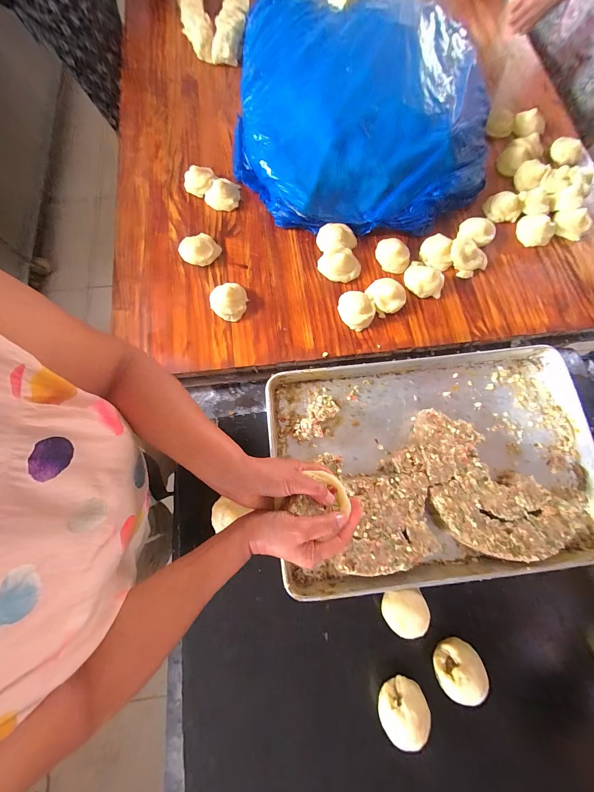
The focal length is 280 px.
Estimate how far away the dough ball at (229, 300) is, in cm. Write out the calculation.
Opposite edges: (228, 282), (229, 322)
True span ≈ 8.5 cm
Span in the image = √((229 − 228)² + (322 − 282)²) = 40 px
Depth = focal length × true span / span in the image = 280 × 8.5 / 40 = 59.5 cm
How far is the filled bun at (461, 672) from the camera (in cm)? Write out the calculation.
Opposite edges: (444, 639), (477, 706)
True span ≈ 12.2 cm
Span in the image = √((477 − 444)² + (706 − 639)²) = 75 px
Depth = focal length × true span / span in the image = 280 × 12.2 / 75 = 45.5 cm
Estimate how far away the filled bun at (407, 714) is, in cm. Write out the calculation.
Opposite edges: (389, 678), (420, 751)
True span ≈ 12.4 cm
Span in the image = √((420 − 389)² + (751 − 678)²) = 79 px
Depth = focal length × true span / span in the image = 280 × 12.4 / 79 = 43.9 cm
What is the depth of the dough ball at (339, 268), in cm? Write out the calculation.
Opposite edges: (317, 266), (361, 266)
True span ≈ 9.8 cm
Span in the image = 361 − 317 = 44 px
Depth = focal length × true span / span in the image = 280 × 9.8 / 44 = 62.4 cm
